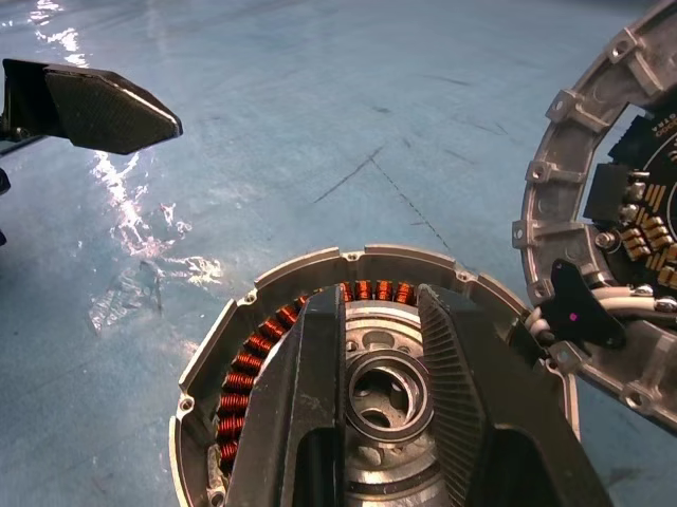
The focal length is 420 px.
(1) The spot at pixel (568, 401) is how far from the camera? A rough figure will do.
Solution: About 4in
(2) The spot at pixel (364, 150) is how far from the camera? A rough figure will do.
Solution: About 10in
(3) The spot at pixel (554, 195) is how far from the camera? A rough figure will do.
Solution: About 4in
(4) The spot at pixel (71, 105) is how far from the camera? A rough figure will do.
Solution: About 6in
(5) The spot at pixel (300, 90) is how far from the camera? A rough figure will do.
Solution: About 12in
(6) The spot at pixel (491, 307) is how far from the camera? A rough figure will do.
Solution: About 5in
